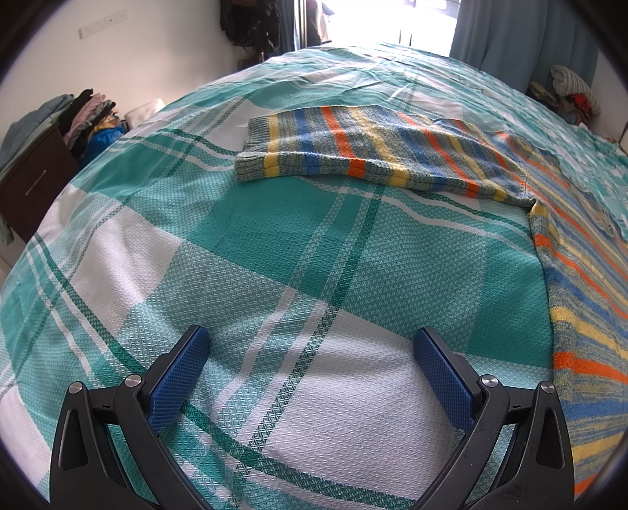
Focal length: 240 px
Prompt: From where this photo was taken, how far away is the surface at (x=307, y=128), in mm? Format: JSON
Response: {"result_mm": 176}

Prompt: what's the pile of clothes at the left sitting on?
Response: The pile is on top of a dark brown cabinet next to the bed.

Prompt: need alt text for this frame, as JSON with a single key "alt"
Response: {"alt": "Wrist camera view of an open gripper over a teal and white checked bed with a multicoloured striped cloth item lying on it"}

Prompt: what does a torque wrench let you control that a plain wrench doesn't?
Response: How tightly a fastener is turned

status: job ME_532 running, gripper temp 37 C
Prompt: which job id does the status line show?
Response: ME_532

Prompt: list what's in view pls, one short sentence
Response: A bed with a teal and white checked cover, a striped knit item, a dark bedside cabinet with a pile of clothes, curtains, a wall plate and two gripper fingers.

